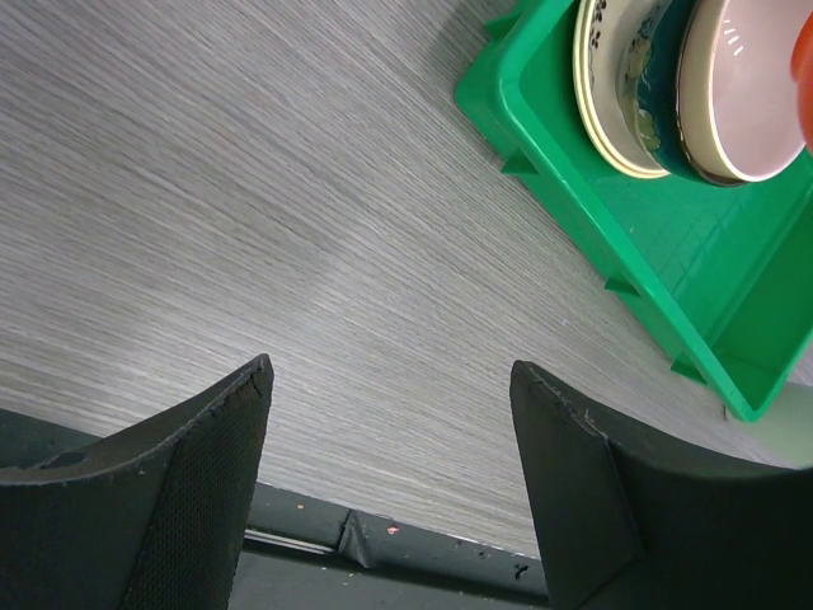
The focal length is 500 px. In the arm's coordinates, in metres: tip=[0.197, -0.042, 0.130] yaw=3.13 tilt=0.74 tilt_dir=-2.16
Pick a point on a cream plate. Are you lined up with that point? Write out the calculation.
Cream plate: at (607, 95)
Spot straight below the gripper: (289, 285)
Gap right in the picture ~ 0.178 m
Gap up in the picture ~ 0.098 m
Picture right, in the arm's axes = (cos(yaw), sin(yaw)) = (cos(3.13), sin(3.13)) = (-1.000, 0.012)
Picture up, in the arm's axes = (-sin(yaw), cos(yaw)) = (-0.012, -1.000)
Move = gap right * picture right + gap up * picture up = 0.178 * (-1.000, 0.012) + 0.098 * (-0.012, -1.000) = (-0.179, -0.096) m
Goal = tip + move = (0.197, -0.042) + (-0.179, -0.096) = (0.018, -0.138) m
Length of the move = sqrt((-0.179)**2 + (-0.096)**2) = 0.203 m
Lined up (within 0.02 m)? 0.203 >= 0.02, so no
